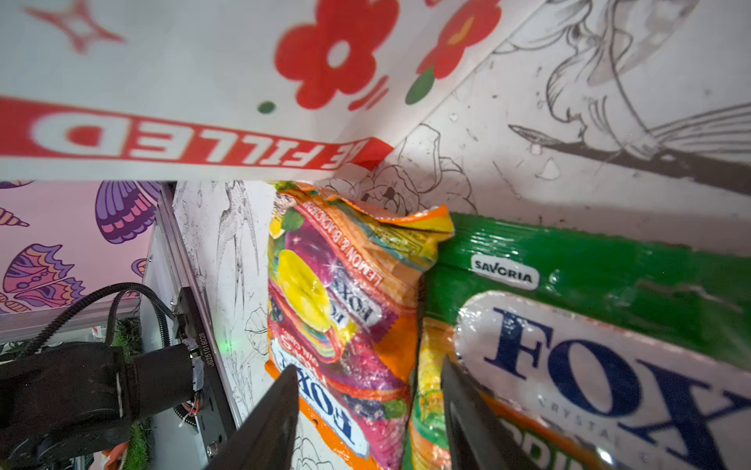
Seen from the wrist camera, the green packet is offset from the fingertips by 68 millimeters to the right.
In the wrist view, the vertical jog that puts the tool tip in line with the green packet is 27 millimeters up.
